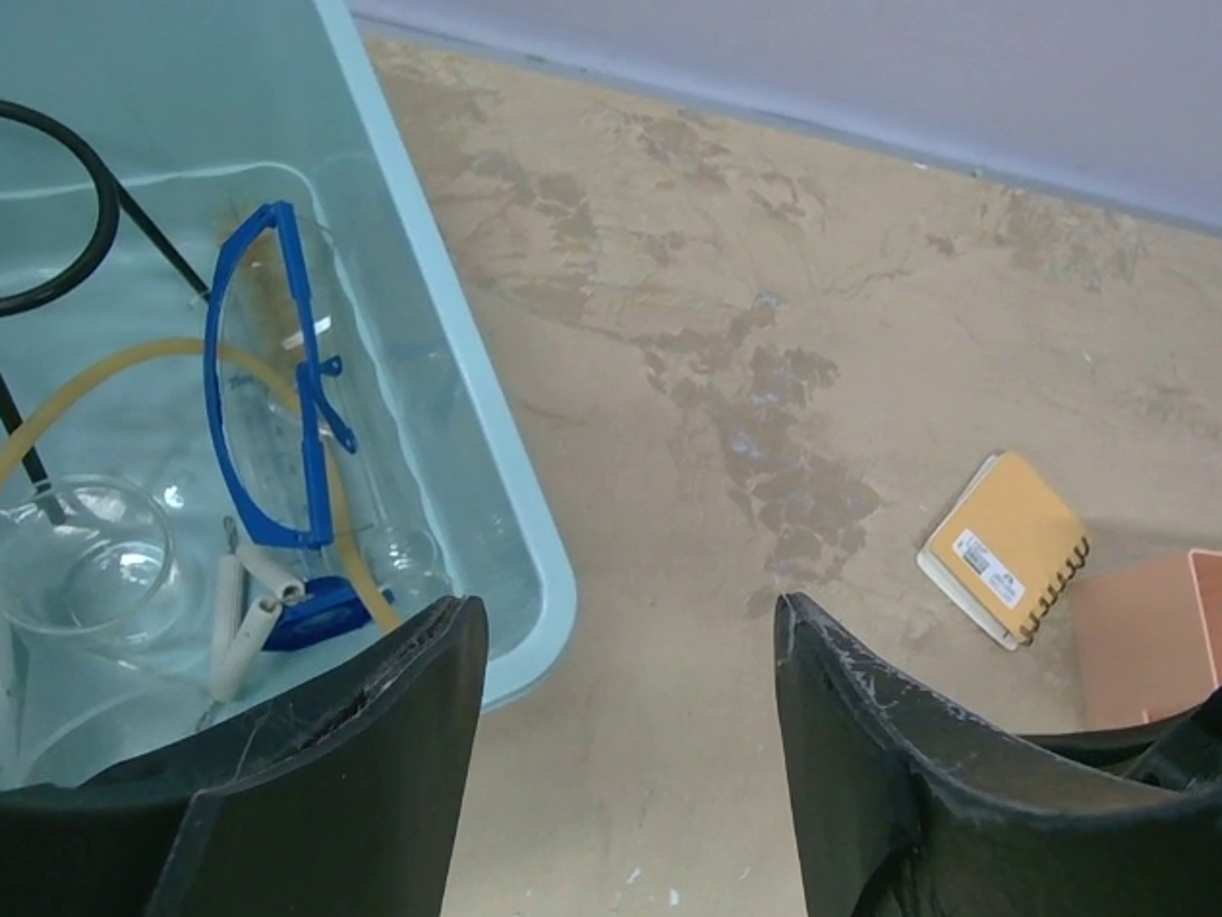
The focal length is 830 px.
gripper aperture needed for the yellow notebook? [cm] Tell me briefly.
8.5 cm
